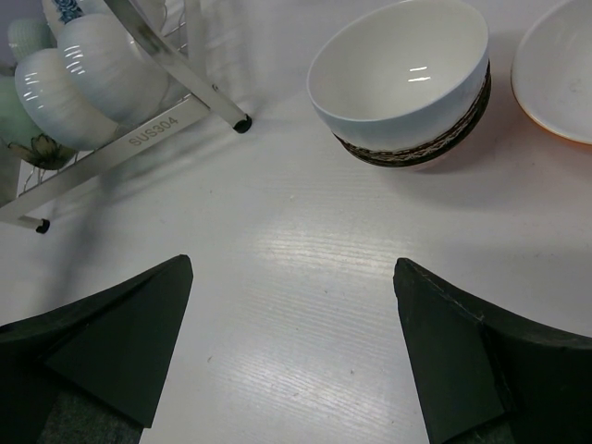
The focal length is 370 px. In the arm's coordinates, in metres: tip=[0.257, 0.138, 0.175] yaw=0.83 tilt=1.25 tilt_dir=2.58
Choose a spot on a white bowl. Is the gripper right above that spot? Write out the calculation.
White bowl: at (50, 97)
Where the gripper would land: (397, 304)
Offset right in the image ≈ -0.314 m
Offset up in the image ≈ 0.214 m
Image right, in the arm's axes = (cos(yaw), sin(yaw)) = (cos(0.83), sin(0.83)) = (0.675, 0.738)
Image up, in the arm's axes = (-sin(yaw), cos(yaw)) = (-0.738, 0.675)
Move = offset right × image right + offset up × image up = -0.314 × (0.675, 0.738) + 0.214 × (-0.738, 0.675) = (-0.370, -0.087) m
New position = tip + move = (0.257, 0.138) + (-0.370, -0.087) = (-0.113, 0.051) m
Distance to move = √((-0.370)² + (-0.087)²) = 0.380 m
Lined up (within 0.02 m)? 0.380 ≥ 0.02, so no
